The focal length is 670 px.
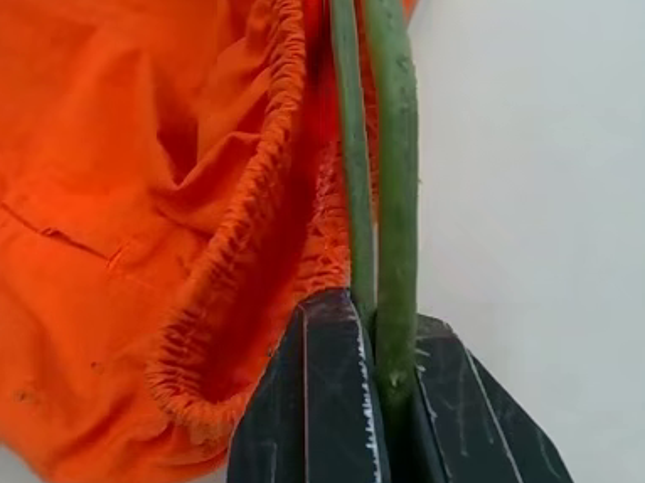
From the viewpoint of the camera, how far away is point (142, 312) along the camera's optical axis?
140mm

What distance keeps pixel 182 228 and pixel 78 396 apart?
0.142 feet

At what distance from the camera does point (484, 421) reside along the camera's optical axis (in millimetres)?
64

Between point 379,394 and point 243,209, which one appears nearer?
point 379,394

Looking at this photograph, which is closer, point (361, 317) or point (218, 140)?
point (361, 317)

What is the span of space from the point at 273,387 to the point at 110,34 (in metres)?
0.134

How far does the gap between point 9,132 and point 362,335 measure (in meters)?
0.125

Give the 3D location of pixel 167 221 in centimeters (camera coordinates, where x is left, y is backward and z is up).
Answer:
(3.5, -15.2, 0.5)

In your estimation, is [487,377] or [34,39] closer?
[487,377]

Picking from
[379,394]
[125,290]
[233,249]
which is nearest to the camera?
[379,394]

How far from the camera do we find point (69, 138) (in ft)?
0.529

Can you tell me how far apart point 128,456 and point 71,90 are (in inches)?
3.72

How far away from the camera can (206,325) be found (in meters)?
0.104

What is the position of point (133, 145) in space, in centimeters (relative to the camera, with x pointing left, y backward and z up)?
(4.5, -16.0, 2.3)

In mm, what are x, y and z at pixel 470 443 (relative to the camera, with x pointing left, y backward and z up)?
(-14, -62, -19)

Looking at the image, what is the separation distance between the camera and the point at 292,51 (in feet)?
0.378

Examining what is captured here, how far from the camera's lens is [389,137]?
72 mm

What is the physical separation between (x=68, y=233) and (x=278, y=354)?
0.094 metres

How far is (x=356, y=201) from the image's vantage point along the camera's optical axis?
0.285ft

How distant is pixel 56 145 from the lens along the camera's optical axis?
6.32 inches

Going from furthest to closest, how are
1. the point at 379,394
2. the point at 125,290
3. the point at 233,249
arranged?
the point at 125,290 → the point at 233,249 → the point at 379,394

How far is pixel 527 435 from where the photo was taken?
0.210ft

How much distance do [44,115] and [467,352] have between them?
0.131 metres
